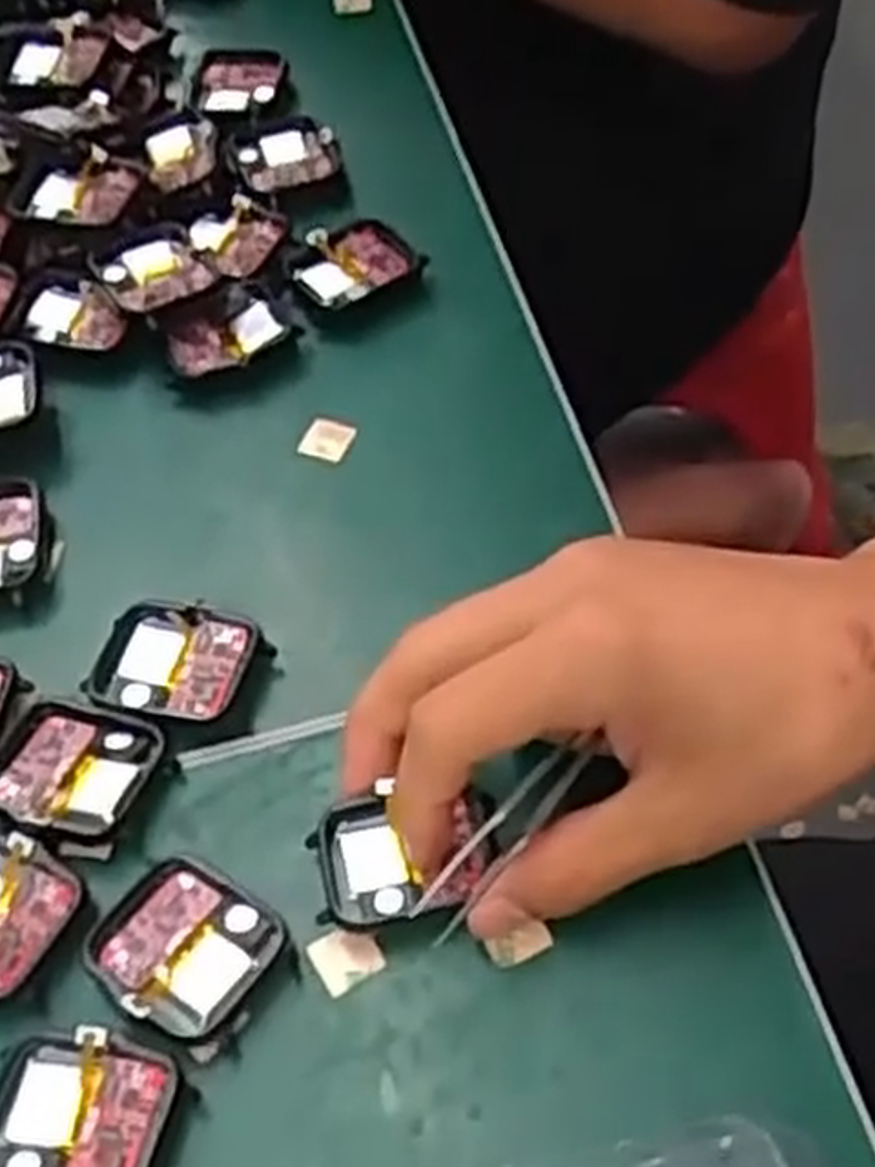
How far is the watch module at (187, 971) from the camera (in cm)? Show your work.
Opposite edges: (98, 923), (245, 1022)
Physical span: about 4.4 cm
Span in pixels = sqrt((245 - 98)^2 + (1022 - 923)^2) = 177 px
Focal length: about 1360 px
Depth = focal length * physical span / span in pixels = 1360 * 4.4 / 177 = 33.8 cm
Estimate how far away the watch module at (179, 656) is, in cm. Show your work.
Opposite edges: (100, 654), (272, 654)
Physical span: about 4.9 cm
Span in pixels = 272 - 100 = 172 px
Depth = focal length * physical span / span in pixels = 1360 * 4.9 / 172 = 38.7 cm
